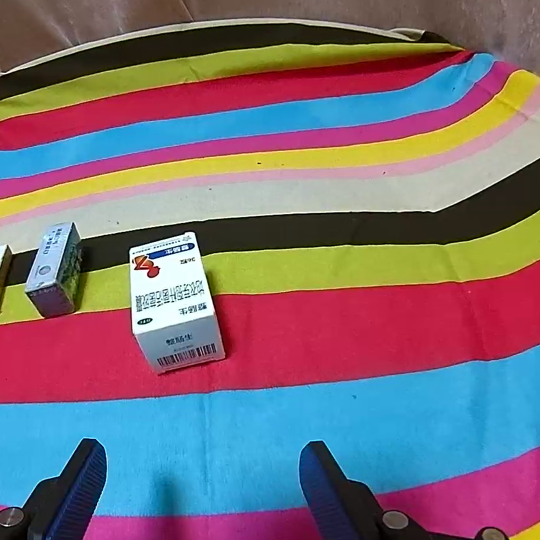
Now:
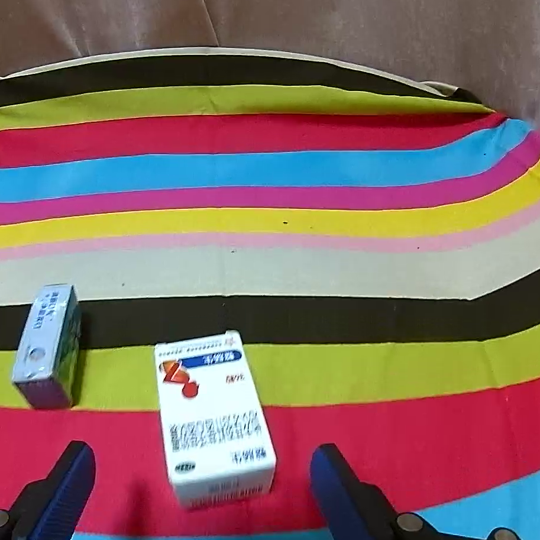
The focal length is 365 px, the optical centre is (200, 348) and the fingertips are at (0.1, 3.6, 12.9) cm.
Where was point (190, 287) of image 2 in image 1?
[172, 218]
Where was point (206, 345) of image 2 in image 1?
[168, 243]
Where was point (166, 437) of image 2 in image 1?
[133, 305]
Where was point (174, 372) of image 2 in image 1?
[143, 262]
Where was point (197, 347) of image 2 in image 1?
[162, 244]
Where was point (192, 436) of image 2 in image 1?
[151, 301]
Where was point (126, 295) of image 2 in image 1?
[120, 230]
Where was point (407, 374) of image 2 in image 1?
[362, 269]
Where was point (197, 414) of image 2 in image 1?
[156, 287]
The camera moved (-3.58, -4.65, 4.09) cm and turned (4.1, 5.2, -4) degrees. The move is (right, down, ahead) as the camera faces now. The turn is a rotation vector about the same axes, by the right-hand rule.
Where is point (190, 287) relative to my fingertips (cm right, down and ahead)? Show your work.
In image 1: (172, 218)
Lens distortion: too large to triangulate
Depth ≈ 25.1 cm
Right of the camera = (x − centre x) × depth / focal length = (190 − 200) × 25.1 / 365 = -0.7 cm
Down from the camera = (y − centre y) × depth / focal length = (287 − 348) × 25.1 / 365 = -4.2 cm
From the fingertips = (right, down, depth) − fingertips = (-0.7, -4.2, 25.1) − (0.1, 3.6, 12.9) = (-0.8, -7.8, 12.2) cm
Between the fingers? no
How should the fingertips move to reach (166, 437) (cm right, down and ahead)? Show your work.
In image 1: (133, 305)
Lens distortion: small
With the camera's turn undone = (133, 305) rotated by (-4.1, -5.2, 4) degrees = (101, 325)
Disparity in y = 325 − 437 = -112 px
Pixels from centre = 325 − 348 = -23 px
Depth = (focal length × move down − pixels from centre × move ahead) / disparity = (365 × (-4.65) − (-23) × 4.09) / (-112) = (-1697.25 − (-94.07)) / (-112) = -1603.18 / (-112) = 14.3 cm
Right of the camera = (x − centre x) × depth / focal length = (166 − 200) × 14.3 / 365 = -1.3 cm
Down from the camera = (y − centre y) × depth / focal length = (437 − 348) × 14.3 / 365 = 3.5 cm
From the fingertips = (right, down, depth) − fingertips = (-1.3, 3.5, 14.3) − (0.1, 3.6, 12.9) = (-1.4, -0.1, 1.4) cm
Between the fingers? maybe
